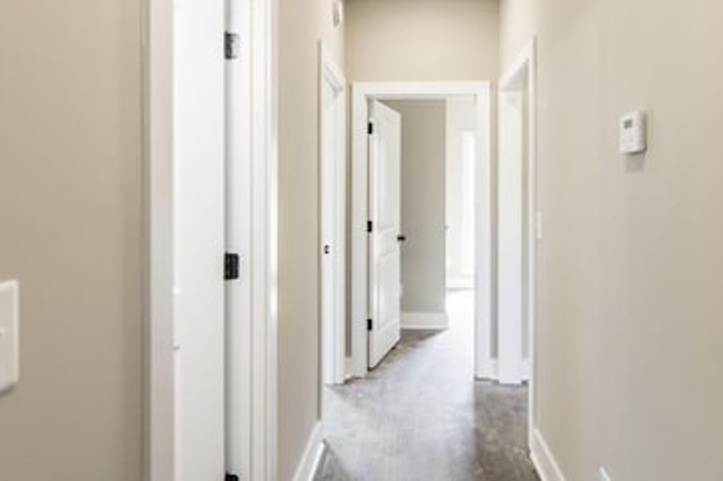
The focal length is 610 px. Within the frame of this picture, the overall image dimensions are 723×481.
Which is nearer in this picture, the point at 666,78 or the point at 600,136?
the point at 666,78

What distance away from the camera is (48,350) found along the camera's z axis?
867mm

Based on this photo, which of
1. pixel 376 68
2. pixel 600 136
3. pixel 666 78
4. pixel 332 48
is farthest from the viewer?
pixel 376 68

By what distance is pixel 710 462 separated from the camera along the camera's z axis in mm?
1180

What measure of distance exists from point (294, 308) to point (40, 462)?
1587 millimetres

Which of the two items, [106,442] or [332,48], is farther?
[332,48]

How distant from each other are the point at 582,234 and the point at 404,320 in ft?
12.3

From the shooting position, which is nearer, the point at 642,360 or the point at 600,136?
the point at 642,360

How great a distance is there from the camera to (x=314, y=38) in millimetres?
2792

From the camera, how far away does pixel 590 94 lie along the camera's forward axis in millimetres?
1897

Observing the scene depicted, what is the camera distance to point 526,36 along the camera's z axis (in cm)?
299

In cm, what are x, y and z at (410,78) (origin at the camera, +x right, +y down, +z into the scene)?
(34, -108, 394)

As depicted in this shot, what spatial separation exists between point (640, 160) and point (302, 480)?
190 centimetres

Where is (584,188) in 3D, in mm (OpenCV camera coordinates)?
(770, -179, 2001)

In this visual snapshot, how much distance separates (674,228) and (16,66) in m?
1.26

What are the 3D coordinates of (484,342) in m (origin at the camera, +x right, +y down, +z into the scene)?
(0.84, 0.68, 4.08)

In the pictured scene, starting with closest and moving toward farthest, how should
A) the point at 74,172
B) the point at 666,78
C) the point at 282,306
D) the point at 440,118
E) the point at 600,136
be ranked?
the point at 74,172
the point at 666,78
the point at 600,136
the point at 282,306
the point at 440,118

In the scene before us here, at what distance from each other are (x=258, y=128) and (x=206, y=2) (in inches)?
16.4

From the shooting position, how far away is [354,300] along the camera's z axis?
13.8ft

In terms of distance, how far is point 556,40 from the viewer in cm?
234

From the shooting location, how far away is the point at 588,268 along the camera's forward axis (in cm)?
198

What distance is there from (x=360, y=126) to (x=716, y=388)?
312cm

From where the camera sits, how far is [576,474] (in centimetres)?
222
